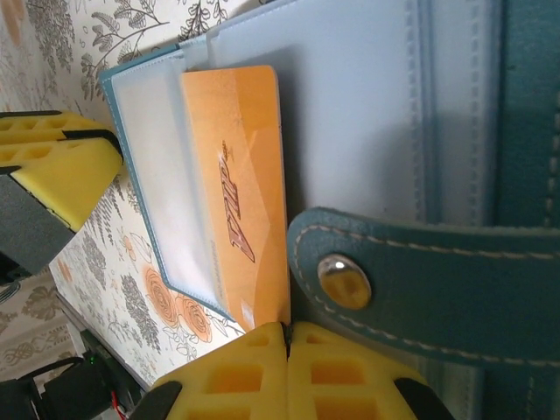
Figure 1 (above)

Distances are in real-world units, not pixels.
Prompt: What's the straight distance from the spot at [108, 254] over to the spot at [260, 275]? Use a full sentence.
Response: The distance from the spot at [108, 254] to the spot at [260, 275] is 8 inches.

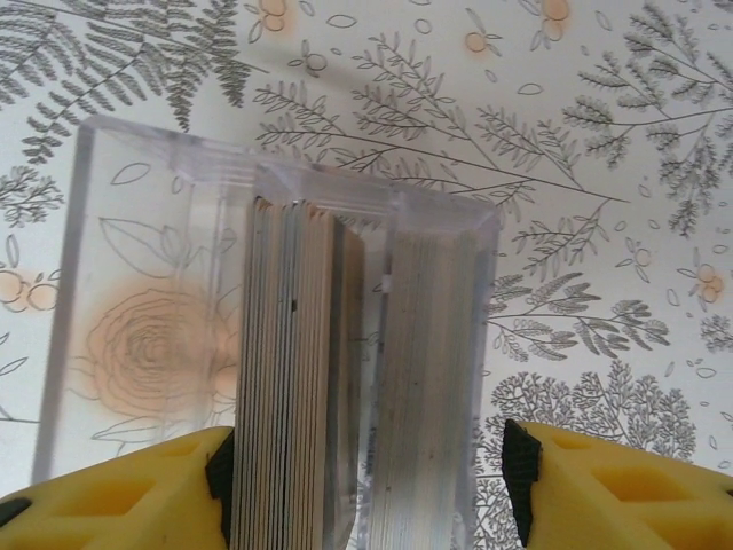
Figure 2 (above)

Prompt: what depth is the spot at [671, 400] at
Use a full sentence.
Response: The spot at [671, 400] appears at a camera distance of 8 inches.

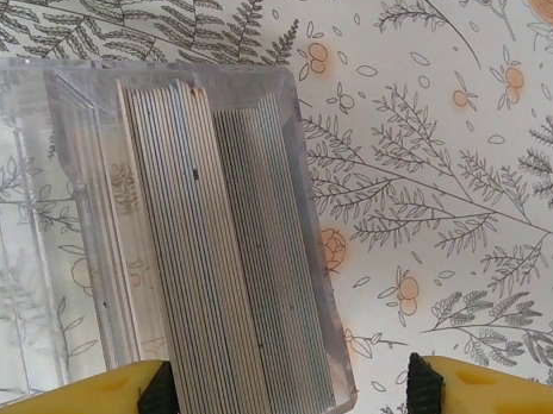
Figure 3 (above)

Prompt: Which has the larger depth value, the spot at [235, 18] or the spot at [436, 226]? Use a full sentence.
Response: In terms of distance to the camera, between the spot at [235, 18] and the spot at [436, 226] the larger belongs to the spot at [436, 226].

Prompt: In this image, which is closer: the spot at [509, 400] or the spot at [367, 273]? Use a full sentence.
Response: Out of the spot at [509, 400] and the spot at [367, 273], closest to the camera is the spot at [509, 400].

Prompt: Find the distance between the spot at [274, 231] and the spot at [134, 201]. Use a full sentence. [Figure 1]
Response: A straight line from the spot at [274, 231] to the spot at [134, 201] would be 5 inches long.

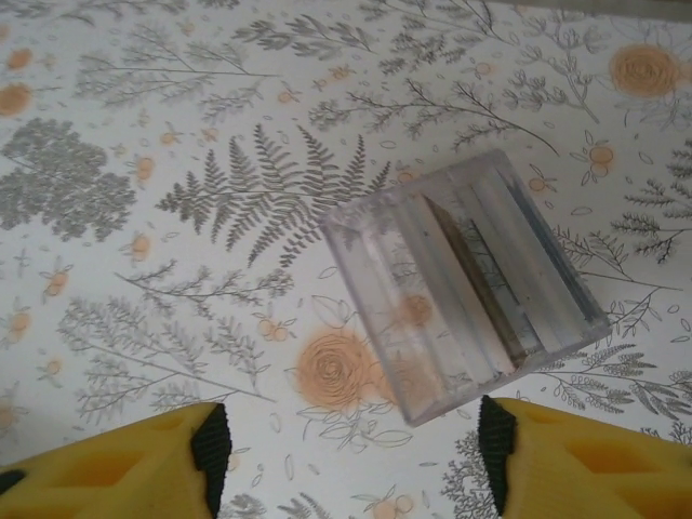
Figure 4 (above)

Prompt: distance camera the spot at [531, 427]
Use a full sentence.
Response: Looking through the camera, the spot at [531, 427] is about 3 inches away.

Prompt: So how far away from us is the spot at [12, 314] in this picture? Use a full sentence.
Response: In this image, the depth of the spot at [12, 314] is roughly 11 inches.

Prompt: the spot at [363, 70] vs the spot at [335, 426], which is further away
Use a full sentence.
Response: Of the two, the spot at [363, 70] and the spot at [335, 426], the farther is the spot at [363, 70].

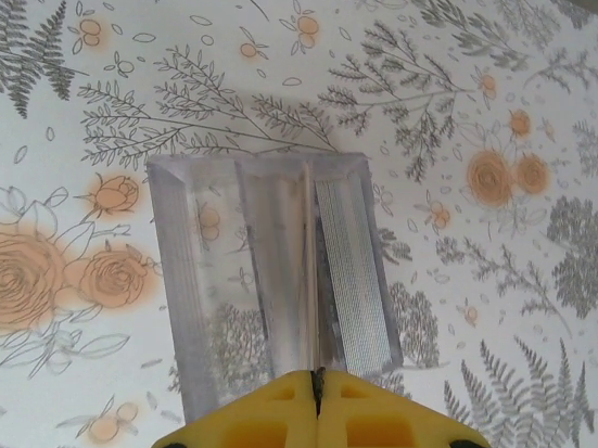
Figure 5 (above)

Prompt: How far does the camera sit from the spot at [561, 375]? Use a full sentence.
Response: The range from the camera to the spot at [561, 375] is 11 inches.

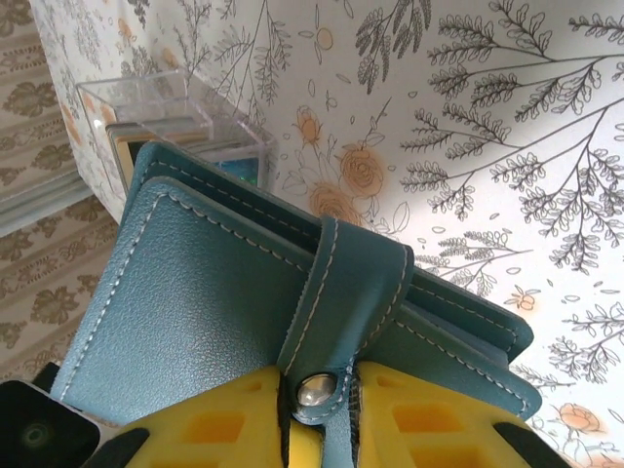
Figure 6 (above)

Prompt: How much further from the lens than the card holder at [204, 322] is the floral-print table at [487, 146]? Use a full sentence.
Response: The floral-print table at [487, 146] is farther from the camera than the card holder at [204, 322] by 2 inches.

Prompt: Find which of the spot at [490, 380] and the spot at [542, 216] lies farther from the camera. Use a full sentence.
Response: Between the spot at [542, 216] and the spot at [490, 380], the one that lies farther from the camera is the spot at [542, 216].

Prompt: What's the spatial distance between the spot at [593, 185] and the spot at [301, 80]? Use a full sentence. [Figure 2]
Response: As the crow flies, the spot at [593, 185] to the spot at [301, 80] is 5 inches.

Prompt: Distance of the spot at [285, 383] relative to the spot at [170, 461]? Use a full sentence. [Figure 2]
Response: The spot at [170, 461] and the spot at [285, 383] sit about 1 inch from each other.

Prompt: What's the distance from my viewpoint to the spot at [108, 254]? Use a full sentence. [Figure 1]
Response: The spot at [108, 254] sits 10 inches from the camera.

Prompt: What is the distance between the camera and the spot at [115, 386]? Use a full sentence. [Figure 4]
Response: The range from the camera to the spot at [115, 386] is 10 inches.

